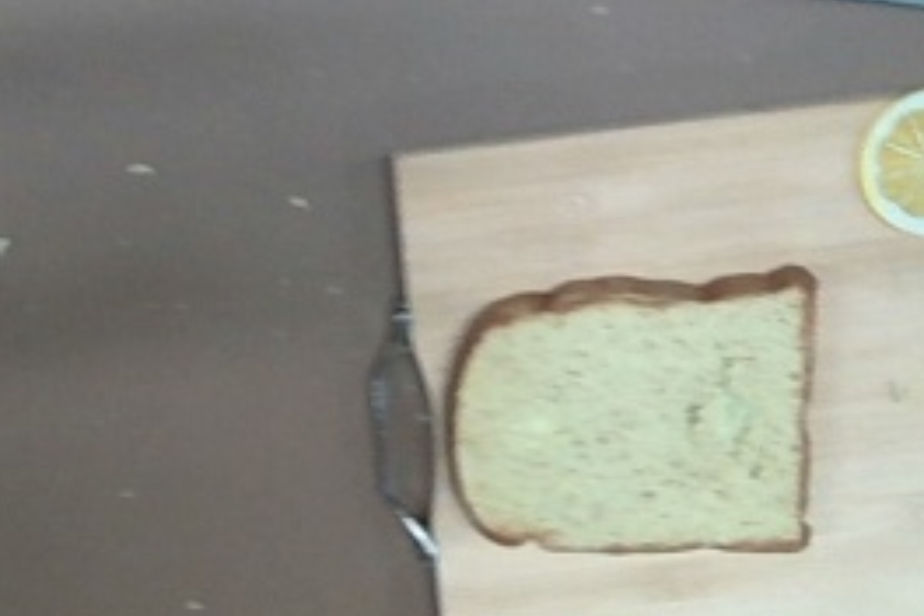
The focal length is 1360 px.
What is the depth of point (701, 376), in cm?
54.1
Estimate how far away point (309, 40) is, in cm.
52.7
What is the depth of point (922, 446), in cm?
54.7
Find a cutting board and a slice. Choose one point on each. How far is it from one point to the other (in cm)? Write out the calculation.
Cutting board: pixel (743, 194), depth ≈ 52.6 cm
Slice: pixel (628, 407), depth ≈ 54.5 cm
Gap across the image ≈ 9.5 cm
Depth gap = 54.5 - 52.6 = 1.9 cm
Distance = √(gap across the image² + depth gap²) = √(9.5² + 1.9²) = 9.7 cm
